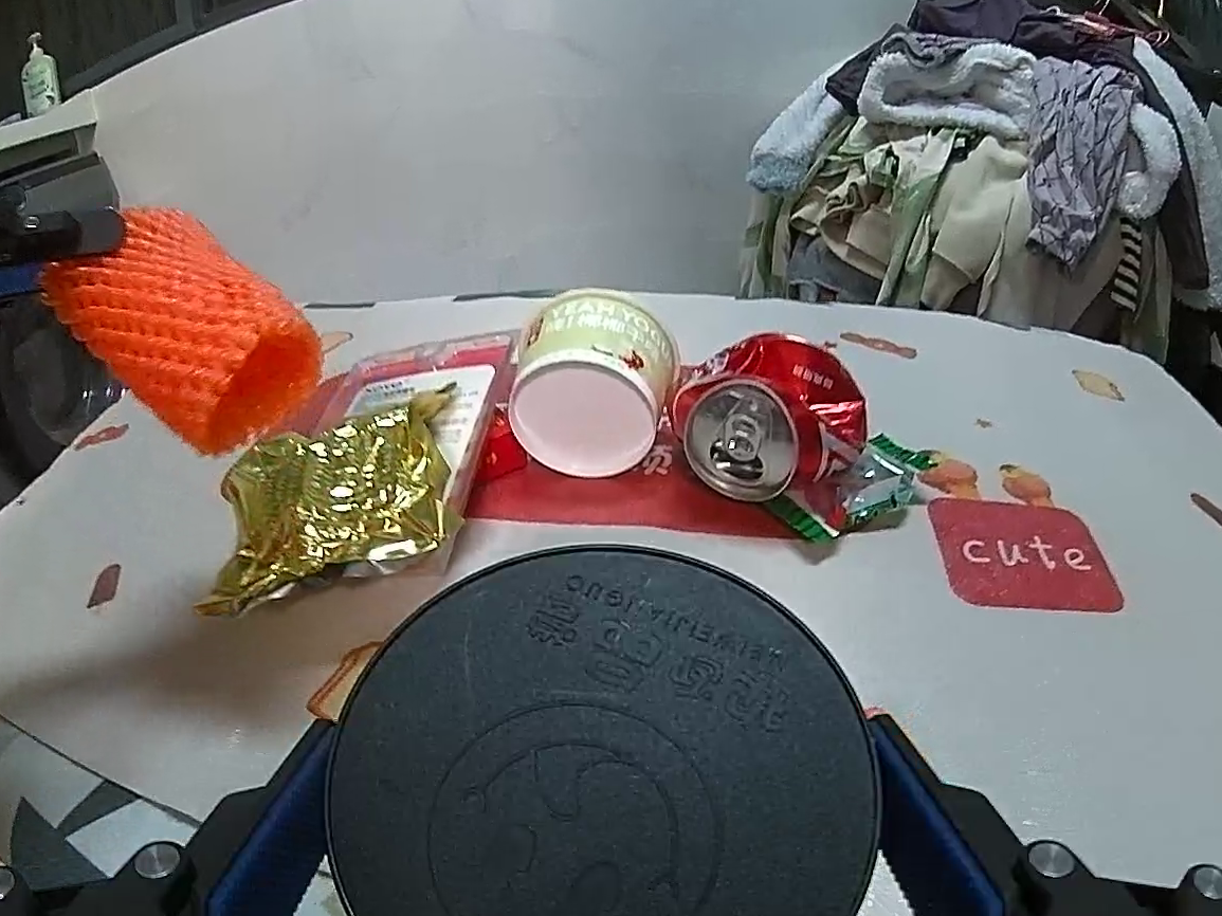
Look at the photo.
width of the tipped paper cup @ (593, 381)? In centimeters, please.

Something like 7.2cm.

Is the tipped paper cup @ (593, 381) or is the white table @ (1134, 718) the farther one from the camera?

The tipped paper cup lies farther out.

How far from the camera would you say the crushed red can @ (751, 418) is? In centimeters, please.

Looks like 26.3cm.

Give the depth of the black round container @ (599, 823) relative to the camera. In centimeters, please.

The camera is 9.2cm from the black round container @ (599, 823).

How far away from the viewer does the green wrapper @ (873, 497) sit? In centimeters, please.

Roughly 27.6cm.

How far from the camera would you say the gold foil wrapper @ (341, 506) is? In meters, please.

The depth is 0.244m.

